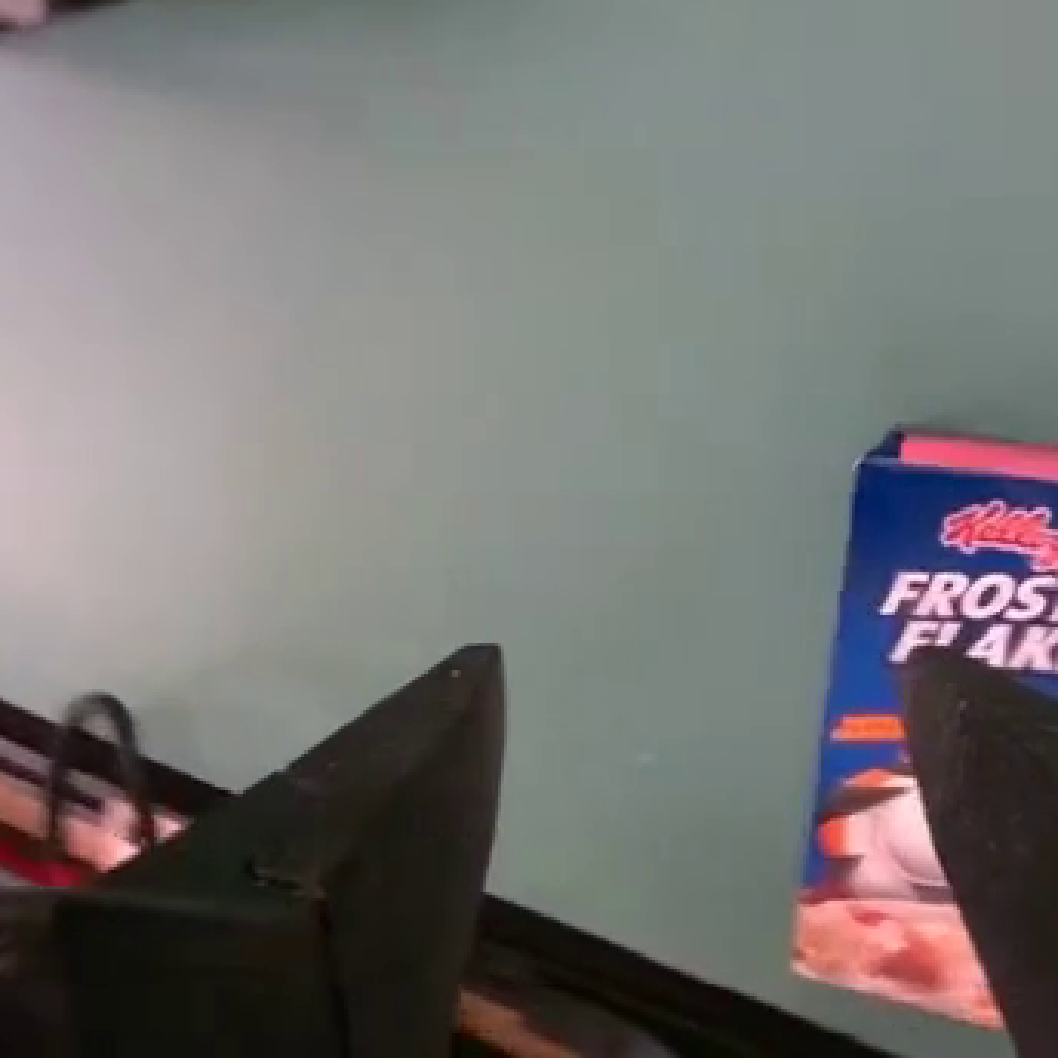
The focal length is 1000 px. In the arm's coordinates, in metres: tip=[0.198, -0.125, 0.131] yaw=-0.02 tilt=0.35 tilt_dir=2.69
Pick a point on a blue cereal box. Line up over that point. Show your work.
Blue cereal box: at (1044, 555)
Where the gripper would land: (843, 484)
Gap right in the picture ≈ 0.041 m
Gap up in the picture ≈ -0.003 m
Picture right, in the arm's axes = (cos(yaw), sin(yaw)) = (cos(-0.02), sin(-0.02)) = (1.000, -0.020)
Picture up, in the arm's axes = (-sin(yaw), cos(yaw)) = (0.020, 1.000)
Move = gap right × picture right + gap up × picture up = 0.041 × (1.000, -0.020) + (-0.003) × (0.020, 1.000) = (0.041, -0.004) m
Goal = tip + move = (0.198, -0.125) + (0.041, -0.004) = (0.239, -0.129) m
Length of the move = √(0.041² + (-0.004)²) = 0.041 m
Lined up before moving (within 0.02 m)? 0.041 ≥ 0.02, so no
